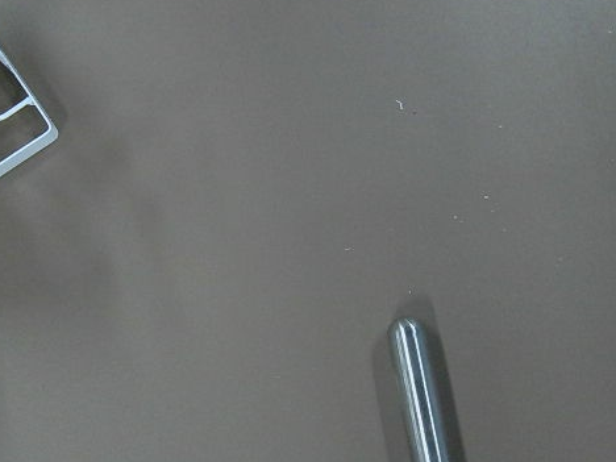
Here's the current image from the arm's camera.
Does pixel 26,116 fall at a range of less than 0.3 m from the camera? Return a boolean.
False
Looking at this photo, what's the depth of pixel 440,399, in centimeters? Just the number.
39.0
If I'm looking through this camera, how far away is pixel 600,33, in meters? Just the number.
0.438
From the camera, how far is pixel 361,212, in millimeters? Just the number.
408
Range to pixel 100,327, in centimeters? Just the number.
38.6
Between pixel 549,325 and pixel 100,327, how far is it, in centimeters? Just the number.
29.0
